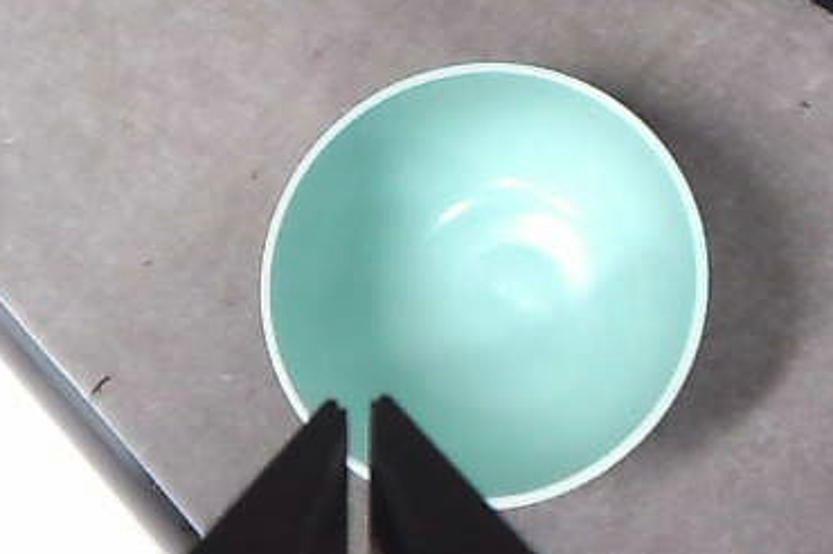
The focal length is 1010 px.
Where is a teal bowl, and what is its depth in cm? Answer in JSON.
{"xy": [482, 284], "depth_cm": 31.4}
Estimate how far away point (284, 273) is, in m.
0.267
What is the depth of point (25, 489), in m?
0.357
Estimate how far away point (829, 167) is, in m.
0.299
